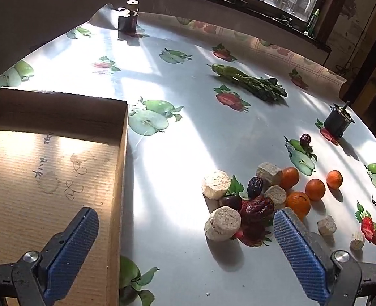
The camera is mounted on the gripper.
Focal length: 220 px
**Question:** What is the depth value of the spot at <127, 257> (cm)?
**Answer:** Around 18.0 cm.

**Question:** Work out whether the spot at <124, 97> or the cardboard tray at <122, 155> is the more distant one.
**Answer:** That would be the spot at <124, 97>.

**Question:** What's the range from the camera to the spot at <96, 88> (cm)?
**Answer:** It's about 33.8 cm away.

